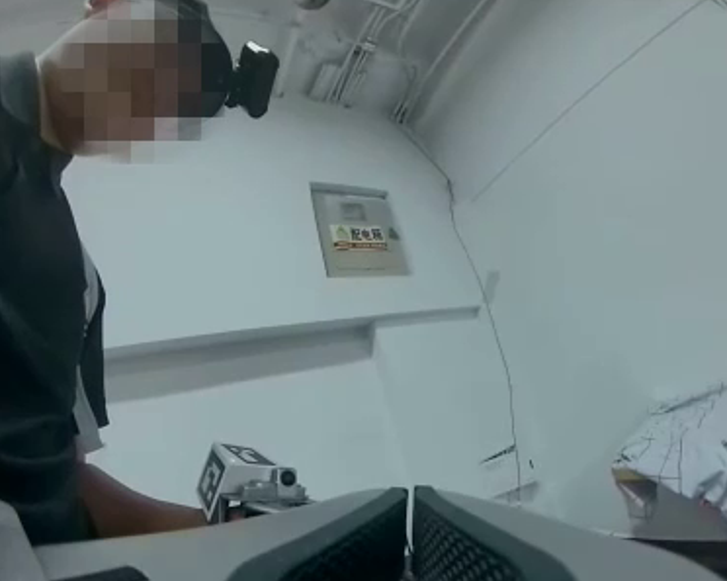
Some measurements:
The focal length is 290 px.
How far is it from the point at (296, 110) over to the point at (442, 431)? (in m) Digits only.
2.02
Now determine: the point at (442, 431) or the point at (667, 433), which is farther from the camera?
point at (442, 431)
Depth to the point at (419, 218), please. (in m) Digits only.
1.72
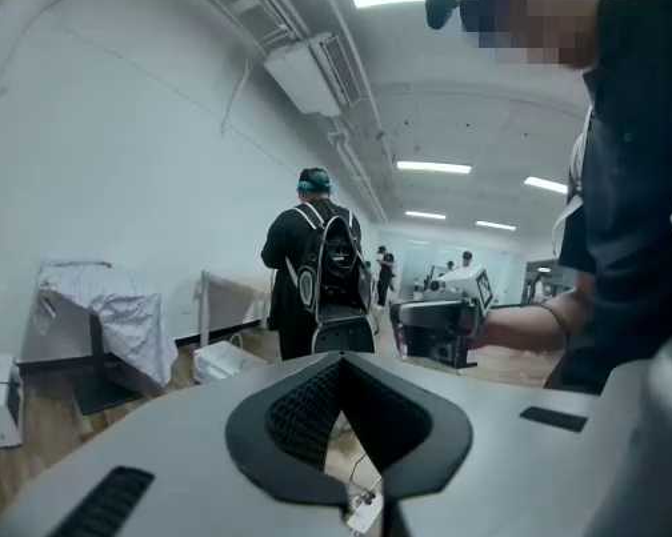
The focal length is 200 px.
How far is it from the point at (371, 169) over to the point at (254, 287)? (in m) Digits only.
4.49
Now determine: the point at (430, 231) or the point at (491, 108), which is farther from the camera?
point at (430, 231)
Depth to the point at (254, 287), please. (in m) Digits only.
1.48
